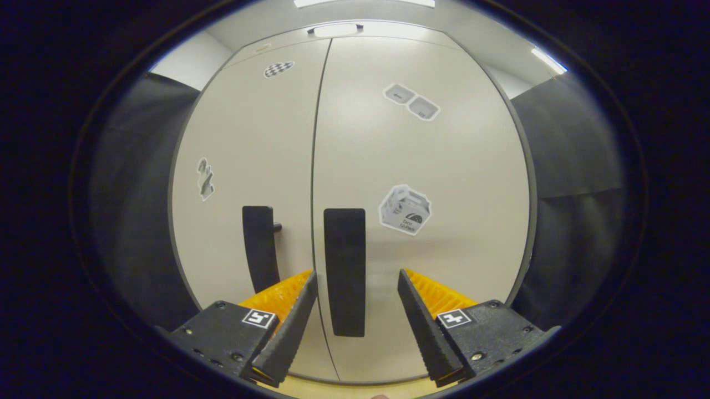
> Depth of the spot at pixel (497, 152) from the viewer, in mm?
About 148 millimeters
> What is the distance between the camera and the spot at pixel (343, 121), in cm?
About 16.0 centimeters
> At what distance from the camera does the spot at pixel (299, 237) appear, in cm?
About 16.2 centimeters
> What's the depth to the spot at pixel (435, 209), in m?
About 0.154 meters
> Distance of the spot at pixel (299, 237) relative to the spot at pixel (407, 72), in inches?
About 9.9 inches
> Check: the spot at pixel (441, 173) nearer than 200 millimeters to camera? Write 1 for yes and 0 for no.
1
